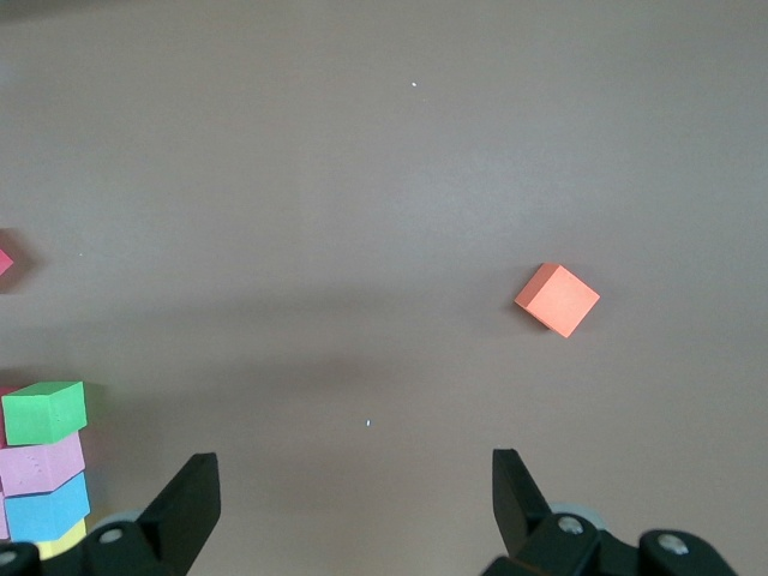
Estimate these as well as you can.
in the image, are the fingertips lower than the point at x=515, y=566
No.
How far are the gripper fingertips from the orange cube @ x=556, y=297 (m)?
0.420 metres, roughly.
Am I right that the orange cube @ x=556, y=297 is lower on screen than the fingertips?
No.
